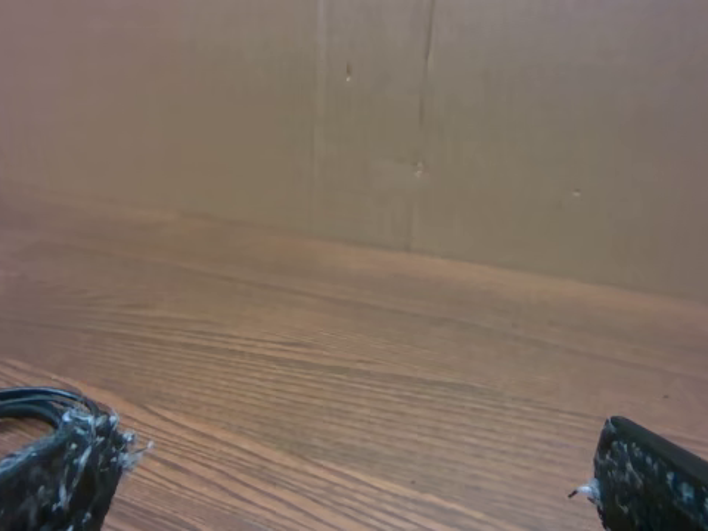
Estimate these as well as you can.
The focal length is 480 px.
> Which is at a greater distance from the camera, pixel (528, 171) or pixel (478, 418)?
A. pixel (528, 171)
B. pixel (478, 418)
A
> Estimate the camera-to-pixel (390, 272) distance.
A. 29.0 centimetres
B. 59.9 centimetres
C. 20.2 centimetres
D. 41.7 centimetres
B
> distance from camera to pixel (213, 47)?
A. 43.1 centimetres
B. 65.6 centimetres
B
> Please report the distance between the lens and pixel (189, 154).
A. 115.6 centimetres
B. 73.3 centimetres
B
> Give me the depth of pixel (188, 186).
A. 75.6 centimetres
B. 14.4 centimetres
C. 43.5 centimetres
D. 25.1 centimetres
A
